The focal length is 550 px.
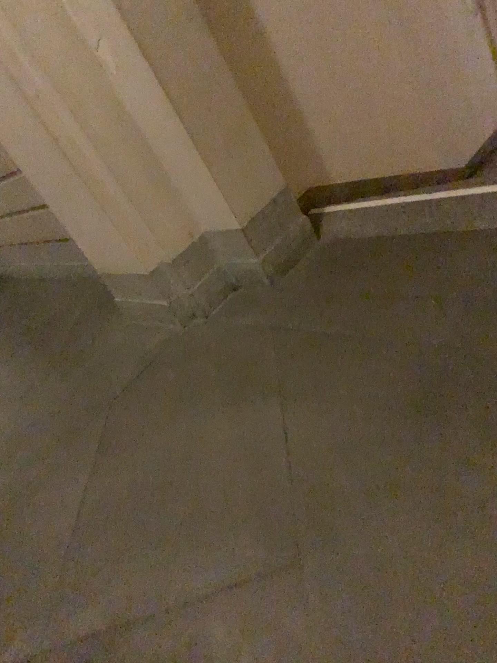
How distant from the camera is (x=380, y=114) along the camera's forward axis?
11.8 feet

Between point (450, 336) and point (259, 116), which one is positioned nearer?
point (450, 336)

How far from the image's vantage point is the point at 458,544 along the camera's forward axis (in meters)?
1.21

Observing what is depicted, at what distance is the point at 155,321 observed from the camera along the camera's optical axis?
304cm

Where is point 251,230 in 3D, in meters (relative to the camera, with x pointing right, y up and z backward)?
(0.02, 0.44, -2.56)

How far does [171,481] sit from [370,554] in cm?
79

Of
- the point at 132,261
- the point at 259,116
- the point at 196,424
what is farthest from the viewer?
the point at 259,116

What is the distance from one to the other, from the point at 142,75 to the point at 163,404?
1.34 metres

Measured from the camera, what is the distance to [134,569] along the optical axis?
1.62 meters

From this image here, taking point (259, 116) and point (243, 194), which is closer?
point (243, 194)

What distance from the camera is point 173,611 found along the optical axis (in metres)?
1.44

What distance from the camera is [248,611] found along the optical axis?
4.36 feet

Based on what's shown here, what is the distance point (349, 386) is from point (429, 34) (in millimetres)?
3187

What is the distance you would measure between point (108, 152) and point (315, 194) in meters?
1.29

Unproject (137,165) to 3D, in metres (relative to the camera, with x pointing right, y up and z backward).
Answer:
(-0.50, 0.72, -2.48)

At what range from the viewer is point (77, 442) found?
239 cm

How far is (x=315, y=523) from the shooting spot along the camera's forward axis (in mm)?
1441

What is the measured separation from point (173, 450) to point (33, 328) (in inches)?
98.5

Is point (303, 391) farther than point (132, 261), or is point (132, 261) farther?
point (132, 261)

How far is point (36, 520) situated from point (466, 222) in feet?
6.88

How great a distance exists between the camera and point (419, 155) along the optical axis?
3914 mm

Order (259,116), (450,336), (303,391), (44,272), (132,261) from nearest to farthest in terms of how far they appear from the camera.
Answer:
1. (450,336)
2. (303,391)
3. (132,261)
4. (259,116)
5. (44,272)

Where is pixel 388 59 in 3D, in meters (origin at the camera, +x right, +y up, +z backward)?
(0.93, 1.74, -3.61)
